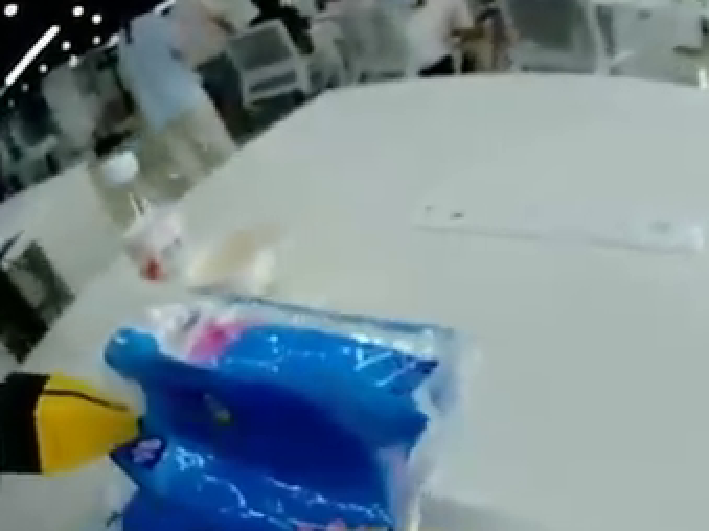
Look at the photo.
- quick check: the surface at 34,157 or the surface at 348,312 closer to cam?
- the surface at 348,312
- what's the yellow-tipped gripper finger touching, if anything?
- a blue plastic package
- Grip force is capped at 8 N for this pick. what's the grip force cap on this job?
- 8 N
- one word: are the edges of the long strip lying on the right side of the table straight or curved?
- straight
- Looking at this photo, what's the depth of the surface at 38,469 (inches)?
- about 4.9in
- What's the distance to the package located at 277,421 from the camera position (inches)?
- about 5.3in
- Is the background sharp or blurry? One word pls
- blurry
